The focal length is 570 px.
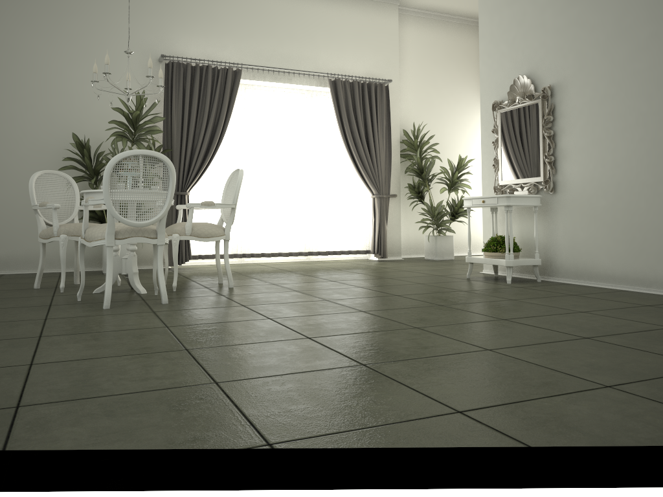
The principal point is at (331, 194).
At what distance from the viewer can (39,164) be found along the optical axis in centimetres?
668

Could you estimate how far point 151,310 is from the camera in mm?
3709

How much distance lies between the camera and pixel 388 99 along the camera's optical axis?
841 cm

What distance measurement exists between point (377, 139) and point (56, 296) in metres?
4.94

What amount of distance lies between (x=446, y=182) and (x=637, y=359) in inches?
258

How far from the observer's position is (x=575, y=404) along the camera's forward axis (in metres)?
1.76

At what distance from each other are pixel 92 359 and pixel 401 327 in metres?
1.52

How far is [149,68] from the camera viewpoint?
4668 millimetres

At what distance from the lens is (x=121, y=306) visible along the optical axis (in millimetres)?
3891

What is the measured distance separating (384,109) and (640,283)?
459cm

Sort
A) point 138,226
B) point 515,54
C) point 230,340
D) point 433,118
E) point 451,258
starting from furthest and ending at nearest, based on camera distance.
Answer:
point 433,118 → point 451,258 → point 515,54 → point 138,226 → point 230,340

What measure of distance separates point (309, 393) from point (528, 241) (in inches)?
168

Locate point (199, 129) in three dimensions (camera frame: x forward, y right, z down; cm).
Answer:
(726, -167, -83)

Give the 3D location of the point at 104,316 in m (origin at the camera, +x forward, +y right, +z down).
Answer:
(3.49, -1.38, 0.74)

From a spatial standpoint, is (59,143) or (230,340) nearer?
(230,340)

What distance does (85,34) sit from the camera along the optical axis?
695 centimetres

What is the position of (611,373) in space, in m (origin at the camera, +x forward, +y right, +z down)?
(2.11, 1.03, 0.66)

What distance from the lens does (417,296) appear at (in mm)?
4294

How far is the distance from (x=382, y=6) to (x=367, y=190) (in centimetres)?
283

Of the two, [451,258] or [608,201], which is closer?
[608,201]

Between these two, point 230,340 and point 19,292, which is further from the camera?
point 19,292

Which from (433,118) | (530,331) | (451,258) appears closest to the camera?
(530,331)

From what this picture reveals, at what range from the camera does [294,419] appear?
163 centimetres
